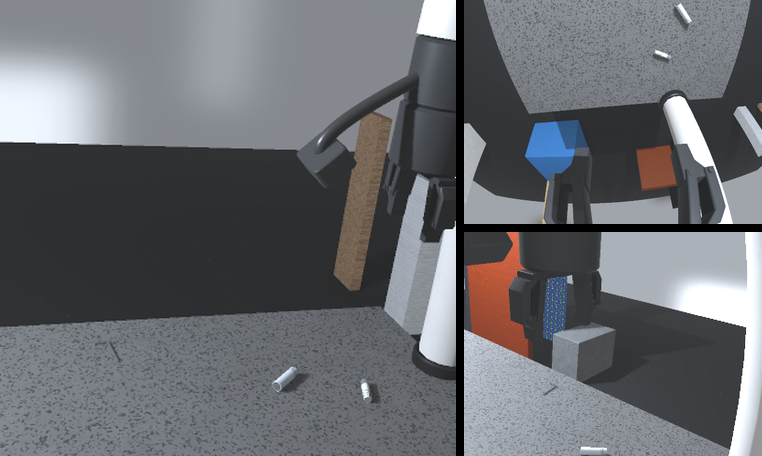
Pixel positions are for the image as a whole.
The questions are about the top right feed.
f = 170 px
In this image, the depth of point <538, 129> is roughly 5.4 ft.
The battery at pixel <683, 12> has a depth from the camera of 0.9 ft.
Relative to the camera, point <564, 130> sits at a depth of 5.3 ft.
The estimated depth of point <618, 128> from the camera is 6.0 ft.
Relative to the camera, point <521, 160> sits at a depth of 7.5 ft.
